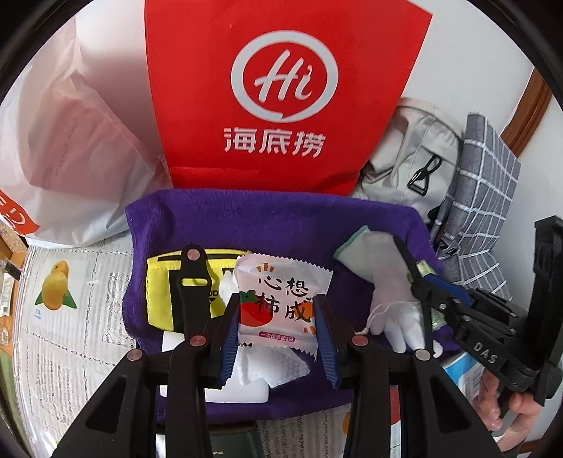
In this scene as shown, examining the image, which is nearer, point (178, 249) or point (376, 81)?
point (376, 81)

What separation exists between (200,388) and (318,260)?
19.2 cm

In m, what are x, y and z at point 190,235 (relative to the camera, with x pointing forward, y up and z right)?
(0.210, 0.009, -0.090)

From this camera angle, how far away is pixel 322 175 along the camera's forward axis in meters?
0.232

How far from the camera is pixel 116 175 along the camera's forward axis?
0.161 metres

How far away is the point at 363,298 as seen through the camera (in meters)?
0.217

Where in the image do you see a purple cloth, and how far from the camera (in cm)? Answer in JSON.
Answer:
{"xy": [246, 218], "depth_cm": 22.7}

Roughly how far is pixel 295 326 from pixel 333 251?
0.147m

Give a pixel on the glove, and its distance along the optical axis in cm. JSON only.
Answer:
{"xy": [387, 275], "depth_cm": 20.0}

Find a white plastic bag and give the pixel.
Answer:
(70, 141)

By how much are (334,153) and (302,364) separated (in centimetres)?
19.6

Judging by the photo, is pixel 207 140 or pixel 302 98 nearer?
pixel 302 98

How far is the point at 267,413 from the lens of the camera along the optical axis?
0.404ft

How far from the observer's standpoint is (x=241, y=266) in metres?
0.130

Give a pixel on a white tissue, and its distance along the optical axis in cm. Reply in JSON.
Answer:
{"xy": [271, 368], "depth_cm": 13.3}

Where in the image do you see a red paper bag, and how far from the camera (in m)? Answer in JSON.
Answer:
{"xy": [282, 88], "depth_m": 0.141}

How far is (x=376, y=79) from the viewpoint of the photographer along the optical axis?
13.2cm

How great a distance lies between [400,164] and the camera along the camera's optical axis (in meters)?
0.242

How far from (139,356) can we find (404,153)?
1.038 feet

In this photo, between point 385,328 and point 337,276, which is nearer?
point 385,328

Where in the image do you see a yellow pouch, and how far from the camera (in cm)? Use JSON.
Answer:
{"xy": [158, 282], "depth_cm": 15.4}

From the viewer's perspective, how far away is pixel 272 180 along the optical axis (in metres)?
0.232

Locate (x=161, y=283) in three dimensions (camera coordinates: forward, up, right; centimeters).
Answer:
(15.5, -3.1, -9.4)
